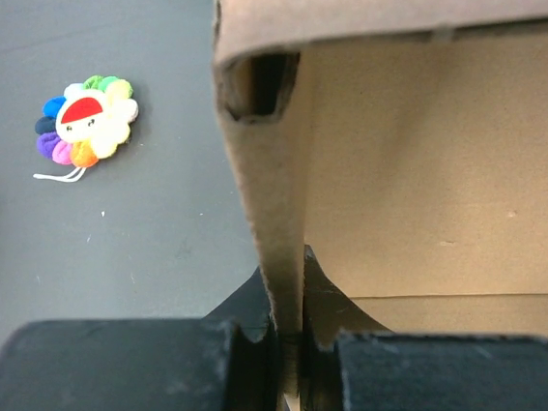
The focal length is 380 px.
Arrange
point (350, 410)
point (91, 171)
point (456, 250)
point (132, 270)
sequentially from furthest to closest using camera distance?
point (91, 171), point (132, 270), point (456, 250), point (350, 410)

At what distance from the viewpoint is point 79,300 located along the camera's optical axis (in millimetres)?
239

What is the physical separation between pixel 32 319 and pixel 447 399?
27.7 cm

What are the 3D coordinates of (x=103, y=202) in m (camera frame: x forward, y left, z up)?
(0.252, 0.112, 0.002)

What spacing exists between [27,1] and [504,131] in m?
0.356

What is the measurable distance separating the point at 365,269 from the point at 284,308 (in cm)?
12.0

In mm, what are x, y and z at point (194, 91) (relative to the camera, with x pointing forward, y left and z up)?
(259, 54, 78)

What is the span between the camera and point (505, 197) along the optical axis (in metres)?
0.155

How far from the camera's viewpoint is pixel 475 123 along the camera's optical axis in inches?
5.14

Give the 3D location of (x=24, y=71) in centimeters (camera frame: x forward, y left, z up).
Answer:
(29.0, 18.8, 10.2)

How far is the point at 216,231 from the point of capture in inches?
9.19

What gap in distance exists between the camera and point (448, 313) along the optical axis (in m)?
0.202

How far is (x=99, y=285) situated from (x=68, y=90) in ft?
0.448

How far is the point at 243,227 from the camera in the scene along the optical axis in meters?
0.231

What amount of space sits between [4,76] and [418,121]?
31.0 centimetres

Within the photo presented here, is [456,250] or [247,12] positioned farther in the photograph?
[456,250]

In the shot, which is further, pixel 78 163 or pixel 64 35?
pixel 64 35

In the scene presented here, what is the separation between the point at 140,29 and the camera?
0.280m

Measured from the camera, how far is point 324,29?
4.8cm

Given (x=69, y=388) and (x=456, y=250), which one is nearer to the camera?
(x=69, y=388)

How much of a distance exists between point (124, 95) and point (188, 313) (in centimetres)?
14.7

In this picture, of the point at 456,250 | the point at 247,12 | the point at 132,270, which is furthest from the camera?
the point at 132,270

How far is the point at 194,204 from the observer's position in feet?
0.787
